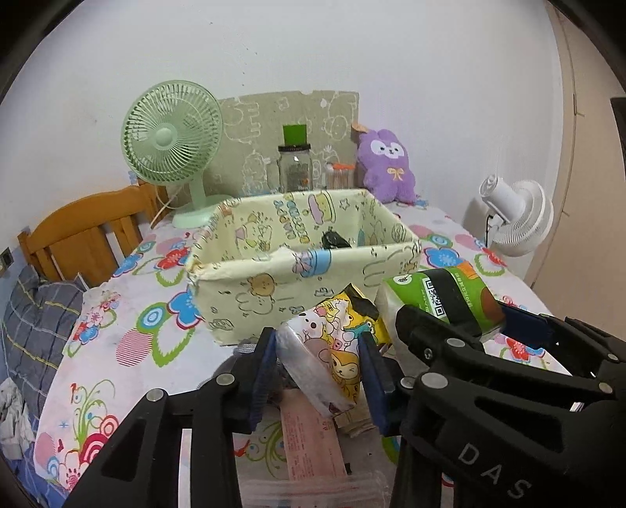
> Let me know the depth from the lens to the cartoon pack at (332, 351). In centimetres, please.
10.6 cm
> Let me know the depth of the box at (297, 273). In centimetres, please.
17.8 cm
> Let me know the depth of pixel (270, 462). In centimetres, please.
13.5 cm
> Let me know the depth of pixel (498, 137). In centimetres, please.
59.0 cm
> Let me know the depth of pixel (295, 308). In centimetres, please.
20.1 cm
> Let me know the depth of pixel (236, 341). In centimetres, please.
21.6 cm
